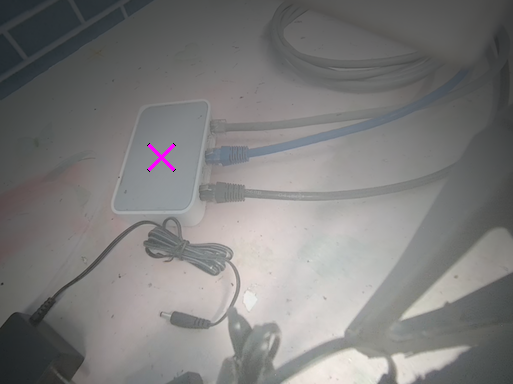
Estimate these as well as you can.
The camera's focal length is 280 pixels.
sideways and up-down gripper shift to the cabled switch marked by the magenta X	0.066m left, then 0.016m up.
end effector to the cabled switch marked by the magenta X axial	0.165m.
